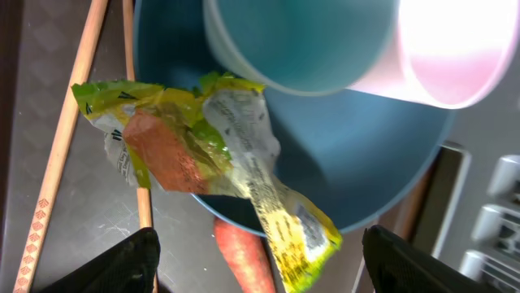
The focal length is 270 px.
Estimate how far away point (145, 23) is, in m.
0.112
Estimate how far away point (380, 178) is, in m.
0.189
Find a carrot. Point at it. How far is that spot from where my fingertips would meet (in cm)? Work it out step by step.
Where the fingertips would meet: pixel (259, 240), depth ≈ 9.5 cm
Carrot: pixel (239, 243), depth ≈ 17.4 cm
Forward = object depth − fingertip depth = 17.4 − 9.5 = 7.9 cm
Right of the fingertips ≈ -1.4 cm
Down from the fingertips ≈ 3.0 cm
Total distance = √(forward² + right² + down²) = √(7.9² + (-1.4)² + 3.0²) = 8.6 cm
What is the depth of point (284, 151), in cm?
19.6
